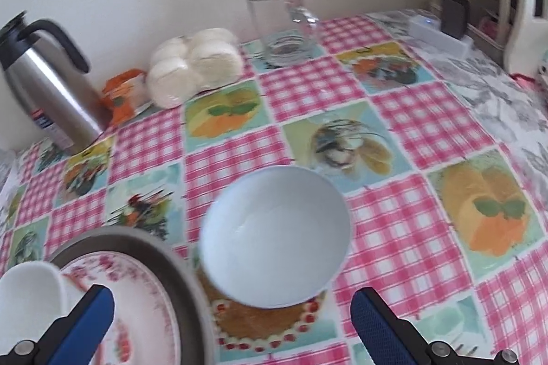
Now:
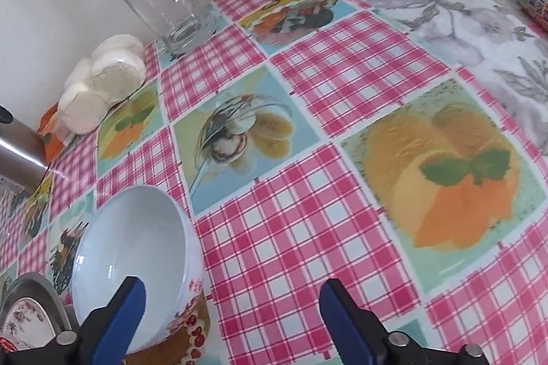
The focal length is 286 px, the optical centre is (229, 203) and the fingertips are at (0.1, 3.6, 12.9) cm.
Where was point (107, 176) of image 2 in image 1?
[200, 153]
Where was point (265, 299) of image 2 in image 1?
[374, 274]
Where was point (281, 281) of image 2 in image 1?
[386, 262]
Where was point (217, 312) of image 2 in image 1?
[333, 283]
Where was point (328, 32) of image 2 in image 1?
[414, 90]
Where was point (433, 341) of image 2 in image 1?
[480, 311]
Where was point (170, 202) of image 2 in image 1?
[330, 187]
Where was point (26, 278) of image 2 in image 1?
[107, 232]
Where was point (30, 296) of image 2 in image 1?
[117, 250]
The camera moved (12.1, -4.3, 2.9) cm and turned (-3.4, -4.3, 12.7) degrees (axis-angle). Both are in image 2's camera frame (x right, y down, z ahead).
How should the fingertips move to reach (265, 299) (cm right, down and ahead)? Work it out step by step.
In image 1: (374, 274)
Lens distortion: too large to triangulate
Depth: about 17.3 cm
Right of the camera: about 2.2 cm
Down from the camera: about 6.1 cm
From the fingertips = (right, down, depth) - fingertips = (2.2, 6.1, 17.3) - (0.1, 3.6, 12.9) = (2.1, 2.5, 4.4) cm
Between the fingers? no
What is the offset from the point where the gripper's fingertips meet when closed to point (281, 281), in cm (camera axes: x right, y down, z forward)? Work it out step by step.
In image 1: (386, 262)
Lens distortion: too large to triangulate
Depth: about 17.2 cm
Right of the camera: about 3.2 cm
Down from the camera: about 4.9 cm
From the fingertips = (right, down, depth) - fingertips = (3.2, 4.9, 17.2) - (0.1, 3.6, 12.9) = (3.1, 1.3, 4.3) cm
Between the fingers? no
